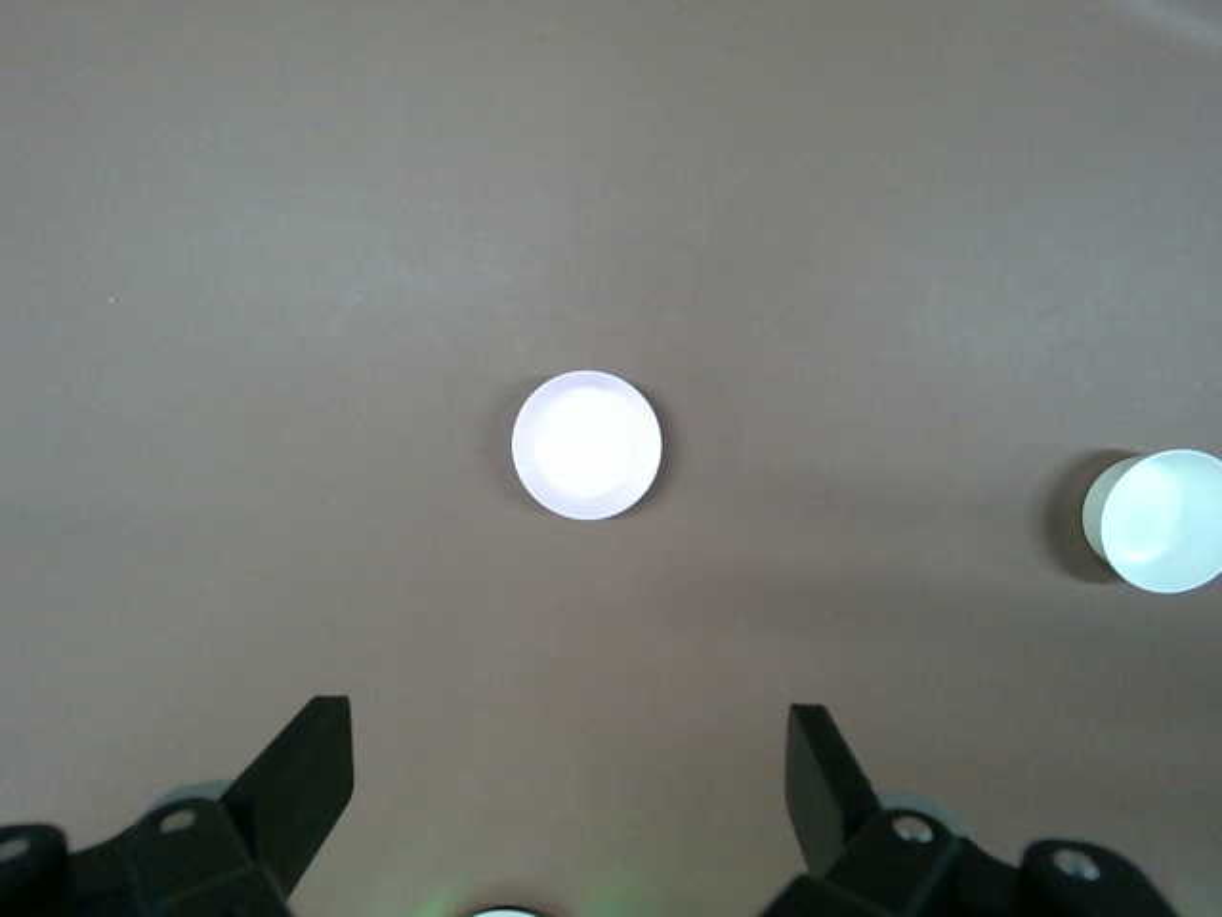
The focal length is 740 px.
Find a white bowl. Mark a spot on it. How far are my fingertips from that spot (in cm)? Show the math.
Where the fingertips would meet: pixel (570, 746), depth ≈ 16.4 cm
White bowl: pixel (587, 434), depth ≈ 62.9 cm
Ahead = object depth - fingertip depth = 62.9 - 16.4 = 46.5 cm
Right of the fingertips ≈ -1.5 cm
Down from the fingertips ≈ -9.0 cm
Straight-line distance = √(ahead² + right² + down²) = √(46.5² + (-1.5)² + (-9.0)²) = 47.4 cm
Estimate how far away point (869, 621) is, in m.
0.651
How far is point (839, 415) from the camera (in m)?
0.631
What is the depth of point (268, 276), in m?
0.619
